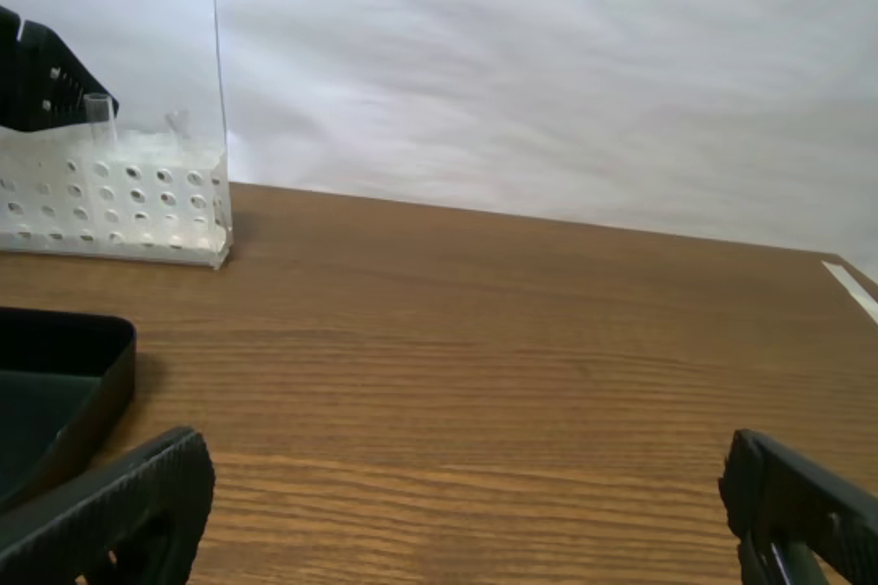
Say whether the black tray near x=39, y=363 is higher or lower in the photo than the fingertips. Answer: The black tray near x=39, y=363 is higher in the photo.
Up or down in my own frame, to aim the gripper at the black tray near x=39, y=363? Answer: Shift down.
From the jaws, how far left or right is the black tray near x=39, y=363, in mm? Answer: Something like 262 mm left.
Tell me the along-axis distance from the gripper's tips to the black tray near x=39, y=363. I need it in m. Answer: 0.19 m along the approach axis.
